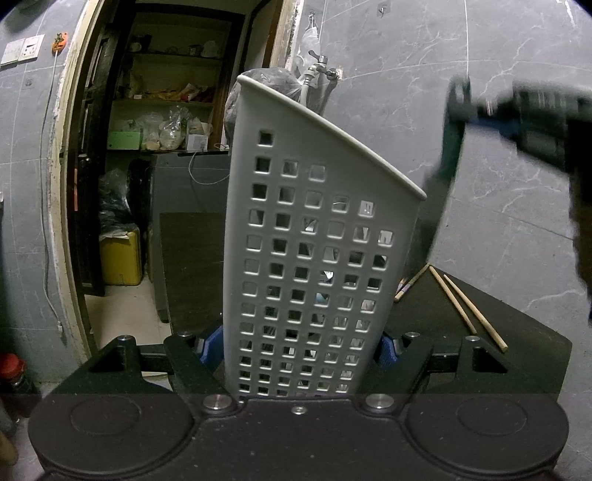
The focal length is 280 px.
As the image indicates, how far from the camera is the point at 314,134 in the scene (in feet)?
0.275

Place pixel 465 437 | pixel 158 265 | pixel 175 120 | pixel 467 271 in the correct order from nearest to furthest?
1. pixel 465 437
2. pixel 467 271
3. pixel 158 265
4. pixel 175 120

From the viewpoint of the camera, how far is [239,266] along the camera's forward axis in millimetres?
100

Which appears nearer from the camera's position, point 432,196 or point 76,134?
point 432,196

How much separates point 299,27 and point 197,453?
1.151m

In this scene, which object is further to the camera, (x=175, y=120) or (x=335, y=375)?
(x=175, y=120)

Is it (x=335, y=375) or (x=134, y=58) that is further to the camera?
(x=134, y=58)

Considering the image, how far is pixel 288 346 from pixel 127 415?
7.6 cm

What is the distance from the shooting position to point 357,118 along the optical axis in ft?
2.336

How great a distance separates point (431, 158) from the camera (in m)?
0.522

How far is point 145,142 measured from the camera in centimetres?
165.0

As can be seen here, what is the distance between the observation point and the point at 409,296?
365mm

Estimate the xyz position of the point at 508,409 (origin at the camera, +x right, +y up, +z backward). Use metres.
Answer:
(0.047, -0.035, -0.042)

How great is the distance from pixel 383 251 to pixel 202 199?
1196 mm

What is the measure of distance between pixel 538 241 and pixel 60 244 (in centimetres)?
121.0

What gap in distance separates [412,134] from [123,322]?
4.808 ft

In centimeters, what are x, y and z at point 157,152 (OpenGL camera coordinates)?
(-99.9, 72.0, -170.9)

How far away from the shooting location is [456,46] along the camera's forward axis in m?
0.402

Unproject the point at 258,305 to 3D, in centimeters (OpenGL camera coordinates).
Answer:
(-1.5, -1.9, -10.5)

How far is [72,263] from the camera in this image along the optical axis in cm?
73.6

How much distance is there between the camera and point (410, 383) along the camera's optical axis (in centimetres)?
6.6

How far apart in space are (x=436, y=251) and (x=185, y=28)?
230.1 cm

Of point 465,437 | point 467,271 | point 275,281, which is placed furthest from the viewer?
point 467,271
